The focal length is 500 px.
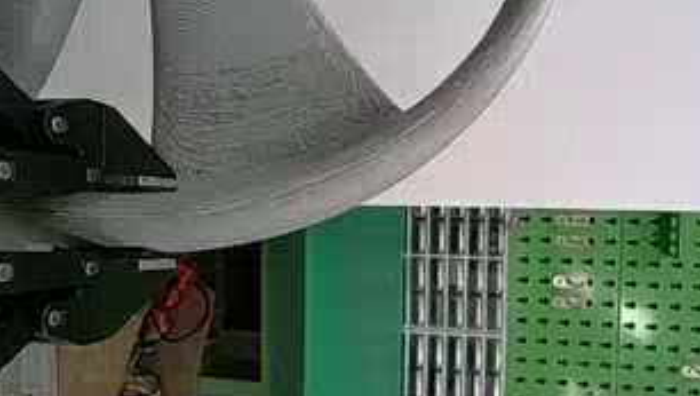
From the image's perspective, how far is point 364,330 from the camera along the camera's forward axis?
0.642 m

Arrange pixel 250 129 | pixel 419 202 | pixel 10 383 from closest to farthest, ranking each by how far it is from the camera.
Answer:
pixel 250 129, pixel 419 202, pixel 10 383

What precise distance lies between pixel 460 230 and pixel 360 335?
0.507m

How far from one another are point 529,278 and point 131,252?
1.160 metres

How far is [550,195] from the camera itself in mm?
346

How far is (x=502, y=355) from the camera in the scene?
40.65 inches

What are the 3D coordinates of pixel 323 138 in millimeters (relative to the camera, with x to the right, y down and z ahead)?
(-8, -18, 152)

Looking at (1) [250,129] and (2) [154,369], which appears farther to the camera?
(2) [154,369]

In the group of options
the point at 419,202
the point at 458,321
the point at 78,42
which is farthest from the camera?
the point at 458,321

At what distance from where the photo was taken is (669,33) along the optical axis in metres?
0.331

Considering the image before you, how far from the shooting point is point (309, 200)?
0.133 metres

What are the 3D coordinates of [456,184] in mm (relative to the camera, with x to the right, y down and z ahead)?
(78, -10, 361)

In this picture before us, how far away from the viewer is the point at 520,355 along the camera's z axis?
3.835 ft

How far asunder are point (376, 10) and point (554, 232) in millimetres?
939

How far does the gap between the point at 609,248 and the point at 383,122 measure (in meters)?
1.157

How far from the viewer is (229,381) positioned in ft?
3.693

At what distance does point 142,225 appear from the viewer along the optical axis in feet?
0.419

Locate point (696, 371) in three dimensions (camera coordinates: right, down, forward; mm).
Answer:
(803, 403, 1078)

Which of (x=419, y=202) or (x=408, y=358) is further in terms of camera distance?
(x=408, y=358)

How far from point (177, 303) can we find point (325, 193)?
34.26 inches

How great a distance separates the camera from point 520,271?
117.4cm

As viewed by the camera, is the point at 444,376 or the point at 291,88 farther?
the point at 444,376

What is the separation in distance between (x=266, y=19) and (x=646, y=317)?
123.9cm
